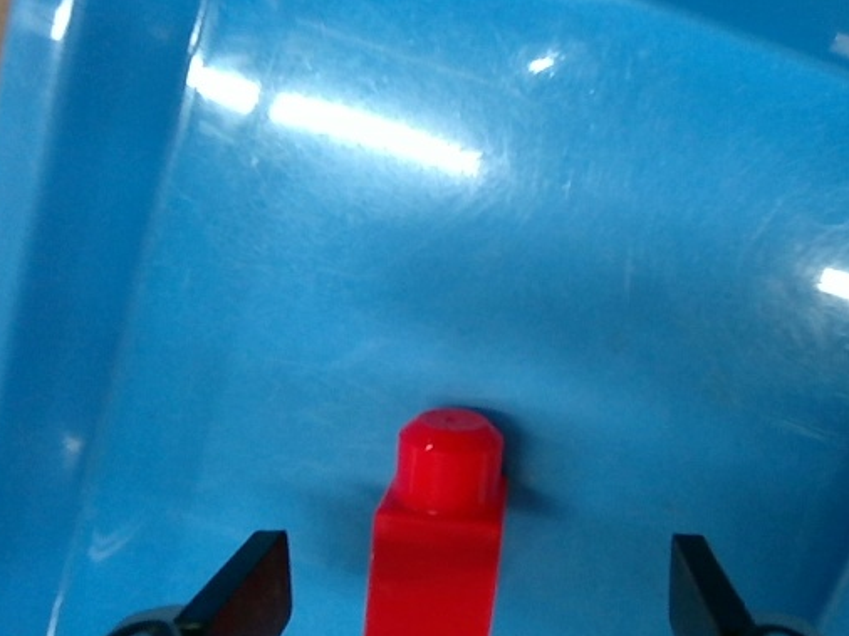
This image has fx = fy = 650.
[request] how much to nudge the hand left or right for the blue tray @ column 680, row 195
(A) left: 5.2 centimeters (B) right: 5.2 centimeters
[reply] B
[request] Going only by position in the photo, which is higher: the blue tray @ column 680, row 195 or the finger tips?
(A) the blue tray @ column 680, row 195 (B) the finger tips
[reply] A
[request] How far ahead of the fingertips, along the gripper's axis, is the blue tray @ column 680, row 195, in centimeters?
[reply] 1.4 centimeters.
